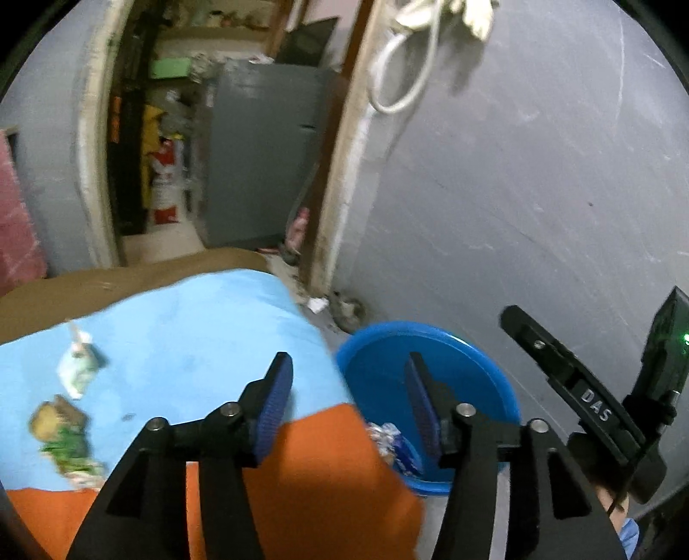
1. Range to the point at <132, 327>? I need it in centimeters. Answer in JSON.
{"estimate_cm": 16.1}
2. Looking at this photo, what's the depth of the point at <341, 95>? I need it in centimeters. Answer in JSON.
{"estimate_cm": 64.6}
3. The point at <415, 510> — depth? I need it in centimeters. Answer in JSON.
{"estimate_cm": 11.5}
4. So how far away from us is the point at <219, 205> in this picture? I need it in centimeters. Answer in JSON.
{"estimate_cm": 93.9}
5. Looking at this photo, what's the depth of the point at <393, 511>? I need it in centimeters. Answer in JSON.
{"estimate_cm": 11.1}
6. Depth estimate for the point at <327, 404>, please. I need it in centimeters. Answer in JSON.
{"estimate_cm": 15.4}
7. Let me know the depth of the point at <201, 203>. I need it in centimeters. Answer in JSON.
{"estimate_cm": 99.0}
